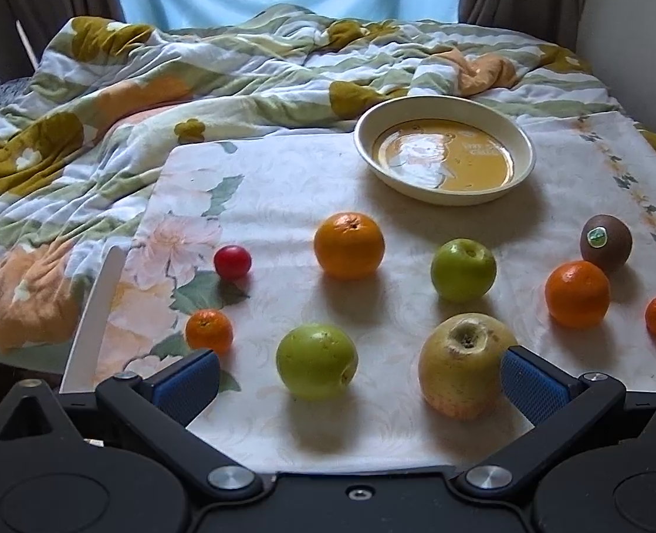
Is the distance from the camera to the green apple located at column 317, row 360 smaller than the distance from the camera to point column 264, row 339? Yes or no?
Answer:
yes
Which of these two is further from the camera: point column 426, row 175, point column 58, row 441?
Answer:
point column 426, row 175
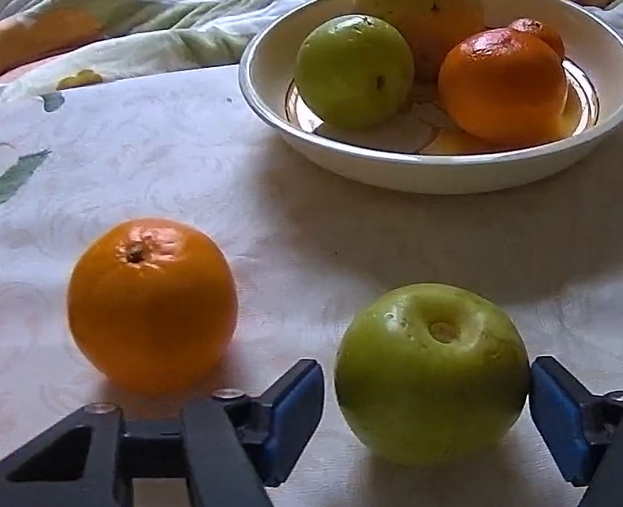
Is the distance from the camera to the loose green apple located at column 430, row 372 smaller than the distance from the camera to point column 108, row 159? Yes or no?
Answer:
yes
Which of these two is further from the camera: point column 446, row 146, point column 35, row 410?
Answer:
point column 446, row 146
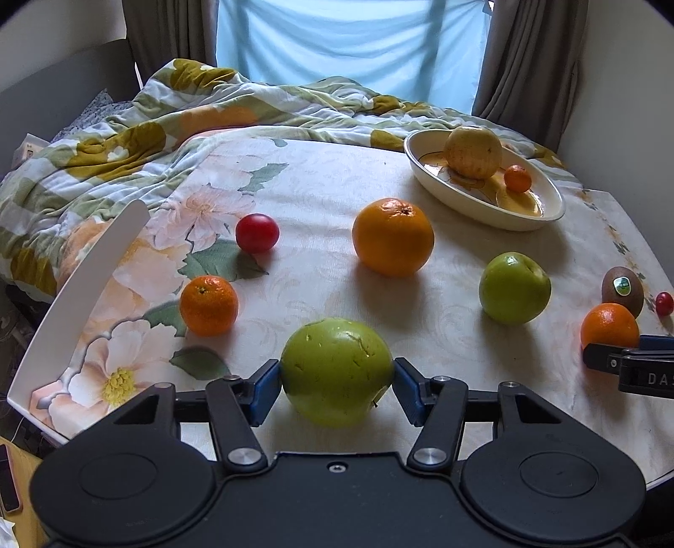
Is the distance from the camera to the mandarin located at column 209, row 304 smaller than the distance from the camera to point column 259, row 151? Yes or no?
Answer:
yes
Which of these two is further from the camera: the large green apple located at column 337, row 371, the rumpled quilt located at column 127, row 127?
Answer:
rumpled quilt
